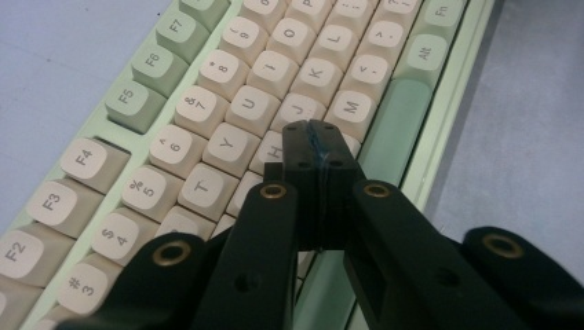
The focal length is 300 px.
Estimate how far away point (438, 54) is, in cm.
12.1
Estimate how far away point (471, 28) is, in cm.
13.3
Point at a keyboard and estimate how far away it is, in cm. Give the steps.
Position in the image: (244, 66)
Endpoints: (38, 188), (478, 46)
Size in the image = sqrt((478 - 38)^2 + (188 - 46)^2) = 462 px
True size ≈ 18.7 cm
Distance = focal length * true size / size in the image = 300 * 18.7 / 462 = 12.1 cm
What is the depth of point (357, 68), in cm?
12.2
